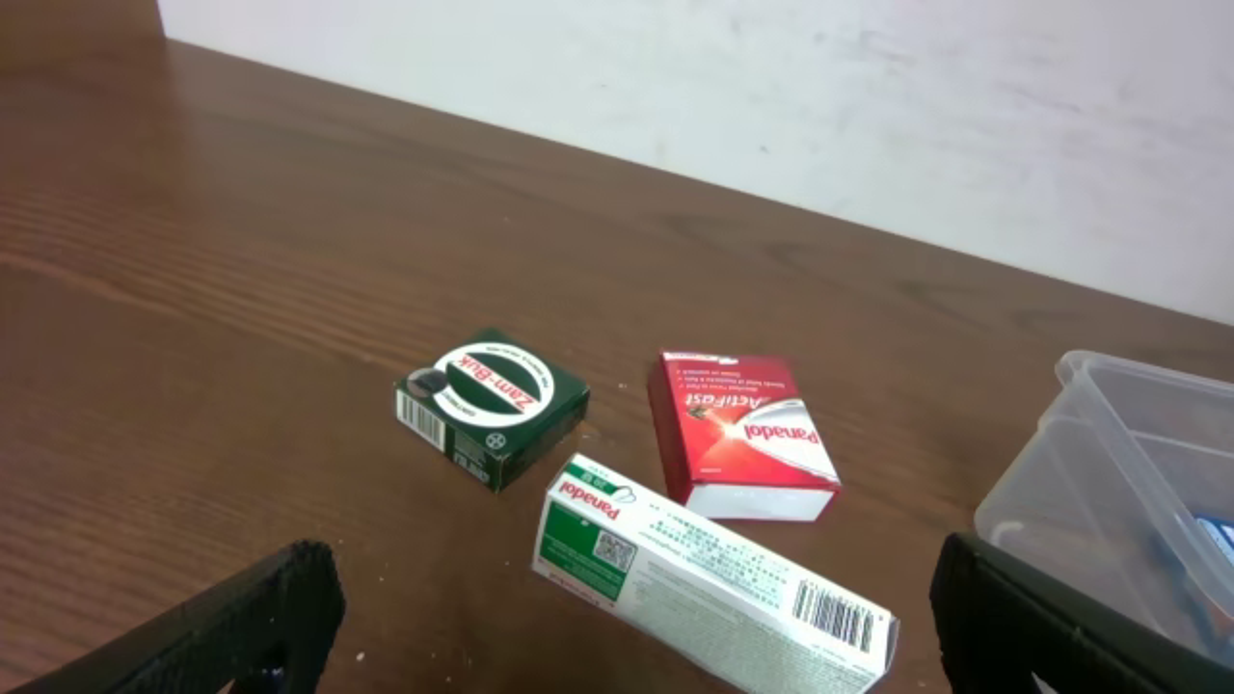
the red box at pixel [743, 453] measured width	0.076 metres
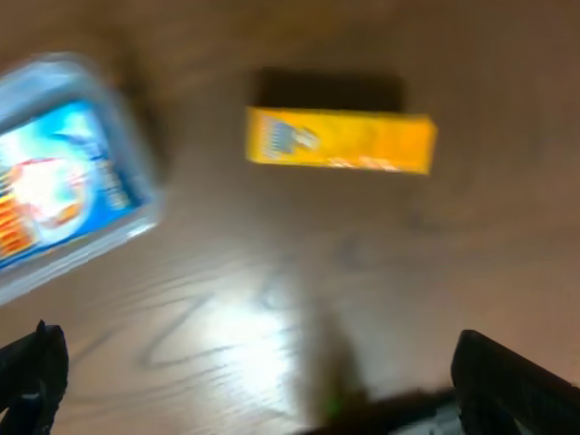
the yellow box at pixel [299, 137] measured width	0.041 metres
